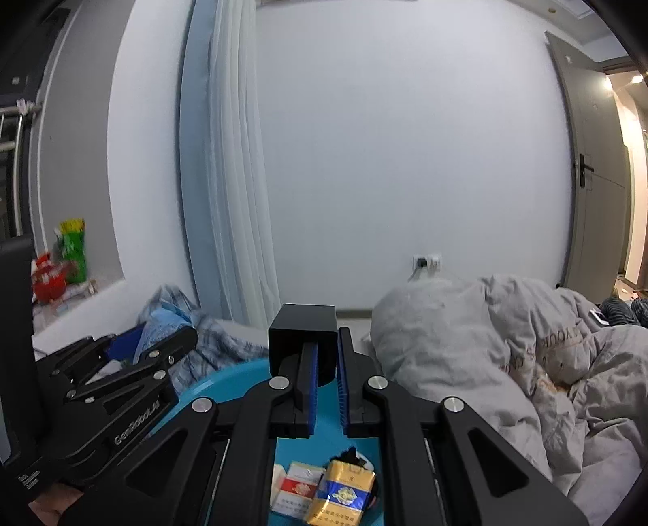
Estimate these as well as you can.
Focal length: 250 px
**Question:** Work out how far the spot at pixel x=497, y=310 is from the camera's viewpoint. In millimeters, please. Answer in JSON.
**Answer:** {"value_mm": 389}

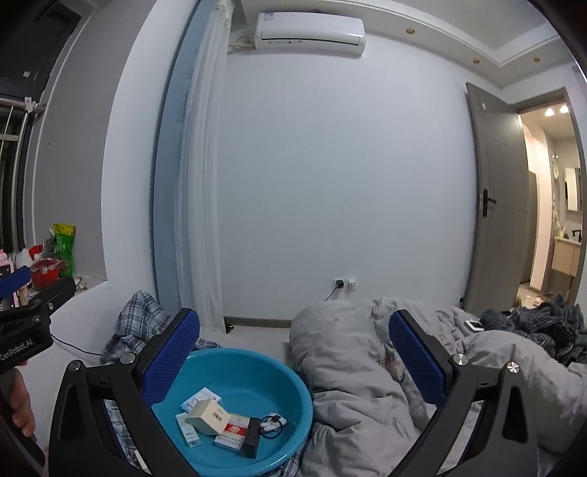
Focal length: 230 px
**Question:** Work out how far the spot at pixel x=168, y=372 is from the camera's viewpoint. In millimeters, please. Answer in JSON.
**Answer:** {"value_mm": 77}

